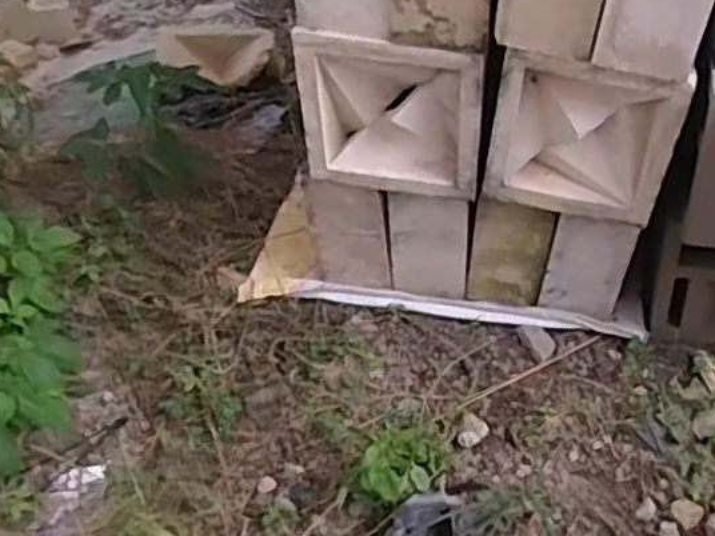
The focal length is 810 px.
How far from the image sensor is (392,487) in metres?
0.900

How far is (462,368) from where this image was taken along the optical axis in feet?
3.383

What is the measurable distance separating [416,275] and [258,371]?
23.4 cm

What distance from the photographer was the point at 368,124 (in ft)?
3.123

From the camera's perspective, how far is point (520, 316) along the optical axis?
1.058 meters

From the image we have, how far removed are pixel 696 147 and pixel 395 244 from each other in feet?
1.339

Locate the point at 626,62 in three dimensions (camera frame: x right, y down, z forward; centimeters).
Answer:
(26.6, -20.6, 77.0)

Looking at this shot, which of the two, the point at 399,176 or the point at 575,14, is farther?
the point at 399,176

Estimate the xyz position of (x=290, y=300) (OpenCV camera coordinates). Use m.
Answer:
(-0.084, 0.044, 1.133)

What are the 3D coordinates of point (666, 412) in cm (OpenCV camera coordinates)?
(38.4, 18.2, 96.3)

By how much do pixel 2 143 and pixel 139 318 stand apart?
354mm

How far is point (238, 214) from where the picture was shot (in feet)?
4.122

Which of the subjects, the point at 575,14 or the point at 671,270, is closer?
the point at 575,14

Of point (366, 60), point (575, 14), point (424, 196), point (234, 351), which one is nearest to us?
point (575, 14)

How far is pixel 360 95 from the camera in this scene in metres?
0.925

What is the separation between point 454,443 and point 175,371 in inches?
14.23

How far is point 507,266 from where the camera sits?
104.1 centimetres

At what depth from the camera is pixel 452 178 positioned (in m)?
0.949

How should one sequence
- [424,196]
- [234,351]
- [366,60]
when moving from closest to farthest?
[366,60], [424,196], [234,351]

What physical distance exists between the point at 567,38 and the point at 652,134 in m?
0.158

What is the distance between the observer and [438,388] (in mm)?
1019

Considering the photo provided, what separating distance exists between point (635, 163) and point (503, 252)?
21.9 cm

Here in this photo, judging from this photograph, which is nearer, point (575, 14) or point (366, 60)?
point (575, 14)
